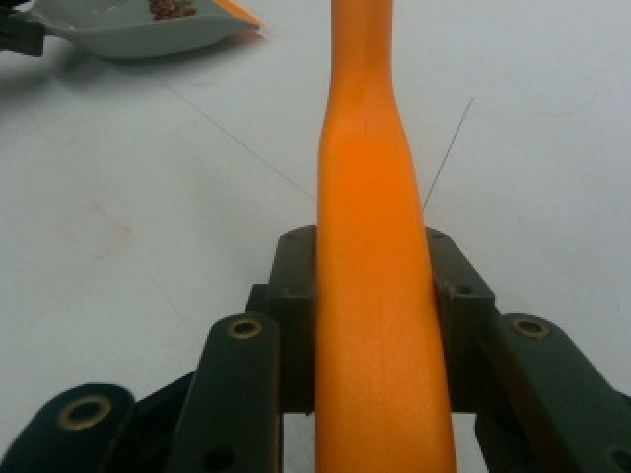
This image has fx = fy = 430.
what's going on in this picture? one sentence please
a dark gripper is holding a long, smooth object over a white surface, with a scoop-like pan holding some small bits in the top left.
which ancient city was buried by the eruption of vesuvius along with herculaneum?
pompeii
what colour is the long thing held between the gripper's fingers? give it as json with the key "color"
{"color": "orange"}
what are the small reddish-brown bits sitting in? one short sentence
they're in the grey scoop-like pan.
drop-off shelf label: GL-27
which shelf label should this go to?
GL-27
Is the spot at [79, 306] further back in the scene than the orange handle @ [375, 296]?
Yes.
